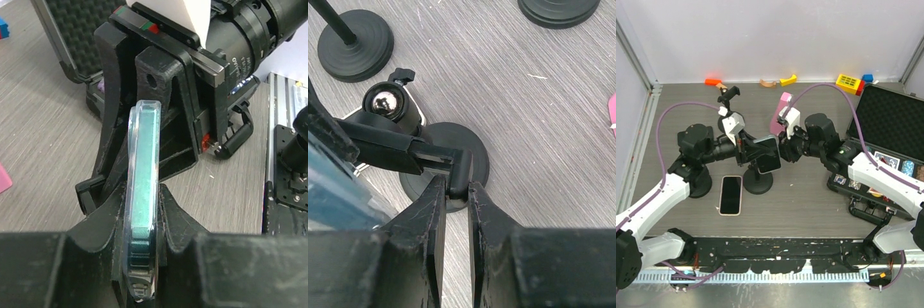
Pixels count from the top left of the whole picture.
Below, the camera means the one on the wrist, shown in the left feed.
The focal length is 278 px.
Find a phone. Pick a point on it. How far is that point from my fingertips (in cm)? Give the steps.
Where the fingertips would meet: pixel (138, 188), depth ≈ 14.9 cm
Phone: pixel (142, 154), depth ≈ 10.6 cm
Forward = object depth - fingertip depth = 10.6 - 14.9 = -4.3 cm
Right of the fingertips ≈ 0.2 cm
Down from the fingertips ≈ -1.8 cm
Total distance = √(forward² + right² + down²) = √((-4.3)² + 0.2² + (-1.8)²) = 4.7 cm
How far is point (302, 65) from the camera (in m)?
0.706
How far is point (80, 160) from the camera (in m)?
0.461
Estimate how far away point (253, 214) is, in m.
0.459
